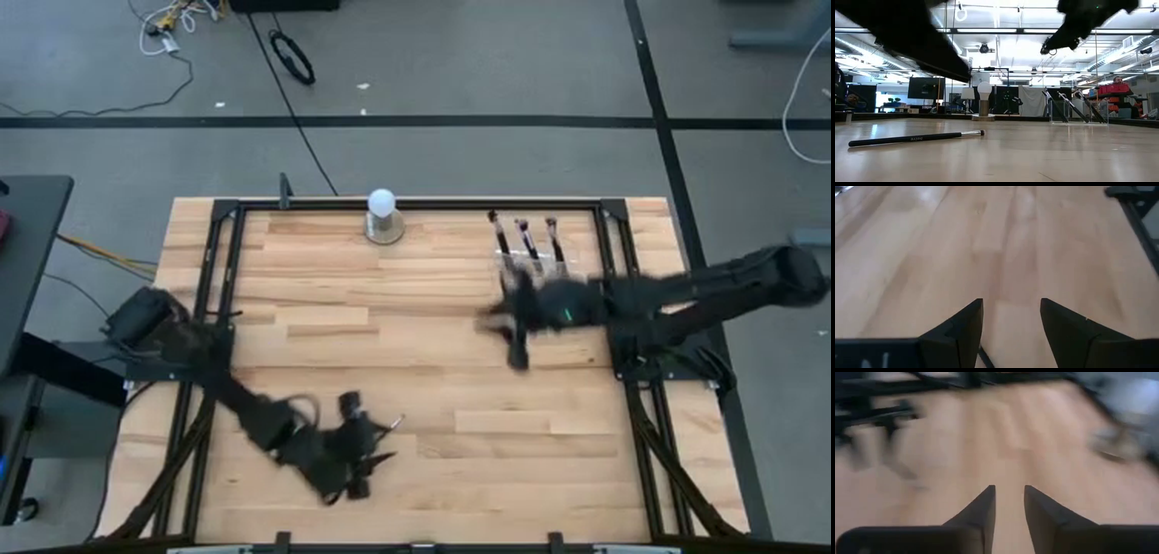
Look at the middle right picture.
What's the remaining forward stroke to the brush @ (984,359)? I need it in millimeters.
22 millimeters.
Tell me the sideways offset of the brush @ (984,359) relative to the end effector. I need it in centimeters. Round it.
That's 2 centimeters left.
